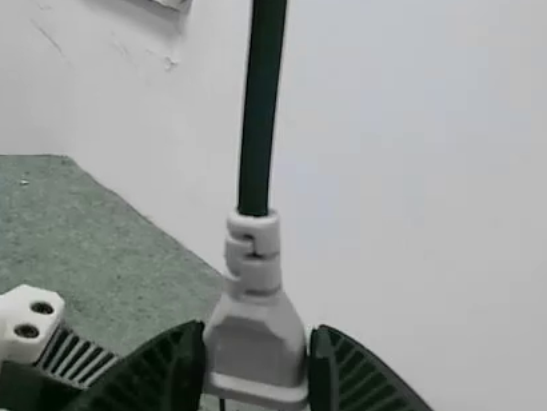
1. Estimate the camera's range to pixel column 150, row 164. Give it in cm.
About 74.4 cm.
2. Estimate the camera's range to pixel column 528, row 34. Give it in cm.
About 48.4 cm.
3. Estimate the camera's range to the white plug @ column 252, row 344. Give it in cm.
About 10.7 cm.
